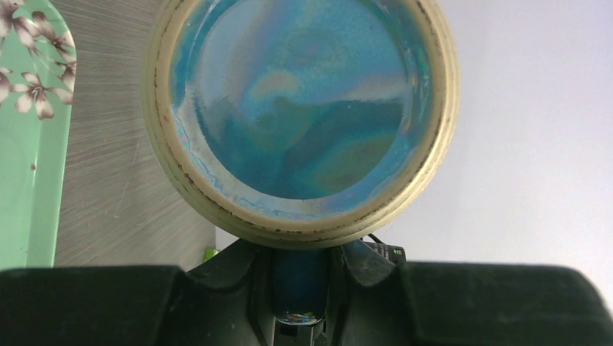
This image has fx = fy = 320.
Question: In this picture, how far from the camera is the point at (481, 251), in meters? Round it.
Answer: Around 0.63 meters.

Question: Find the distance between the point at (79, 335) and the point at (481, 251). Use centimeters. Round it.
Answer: Roughly 72 centimeters.

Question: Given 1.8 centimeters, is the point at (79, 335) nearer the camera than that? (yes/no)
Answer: No

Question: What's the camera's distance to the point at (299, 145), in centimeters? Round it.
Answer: Close to 9 centimeters.

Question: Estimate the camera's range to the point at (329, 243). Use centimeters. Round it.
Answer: I'd estimate 9 centimeters.

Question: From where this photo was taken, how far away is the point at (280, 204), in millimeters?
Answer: About 89 millimeters.

